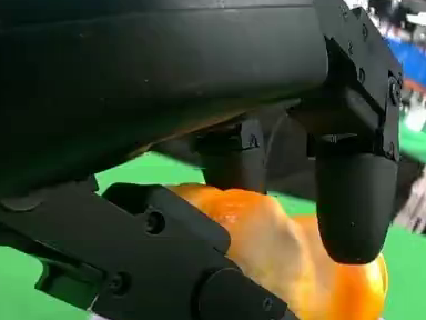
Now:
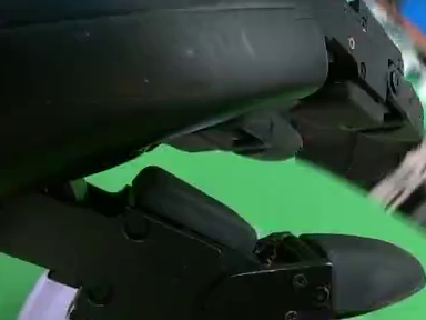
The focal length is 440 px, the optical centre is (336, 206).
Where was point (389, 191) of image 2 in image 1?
[406, 225]
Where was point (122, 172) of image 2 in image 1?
hidden
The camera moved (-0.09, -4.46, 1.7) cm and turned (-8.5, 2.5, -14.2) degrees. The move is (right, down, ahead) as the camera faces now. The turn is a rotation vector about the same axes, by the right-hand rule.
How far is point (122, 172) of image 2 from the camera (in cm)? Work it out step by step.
Match in image 1: hidden, so can't triangulate
Estimated depth ≈ 31.5 cm
